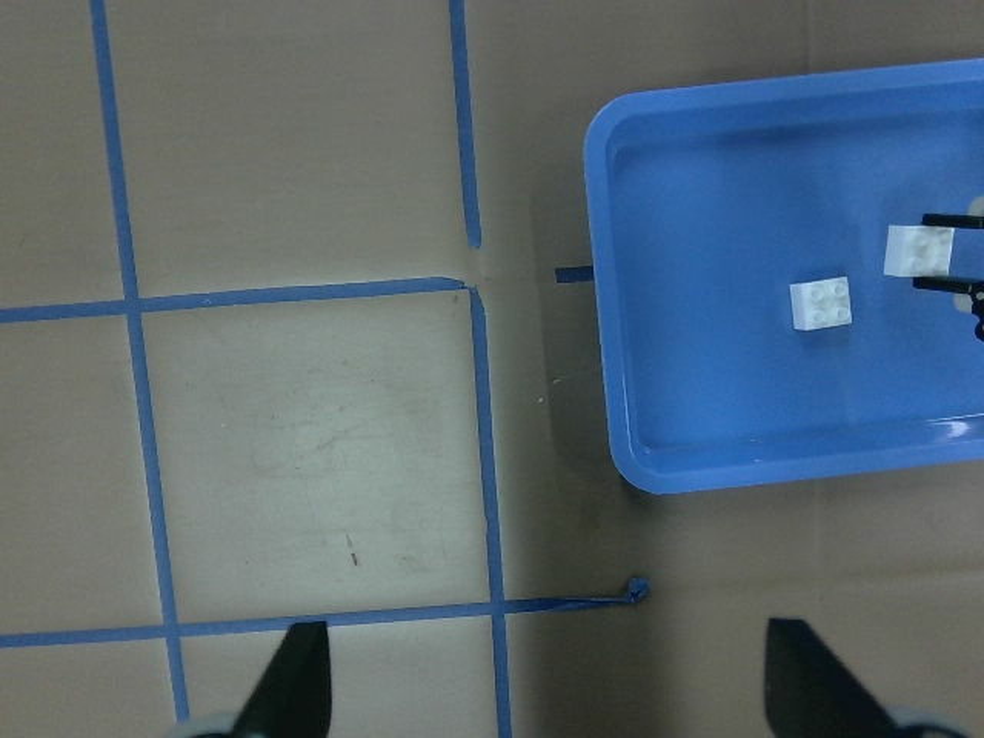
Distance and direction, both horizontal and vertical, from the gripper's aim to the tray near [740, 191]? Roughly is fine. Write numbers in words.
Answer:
right: sixteen centimetres, up: fifteen centimetres
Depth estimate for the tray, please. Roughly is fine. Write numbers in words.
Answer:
fifty centimetres
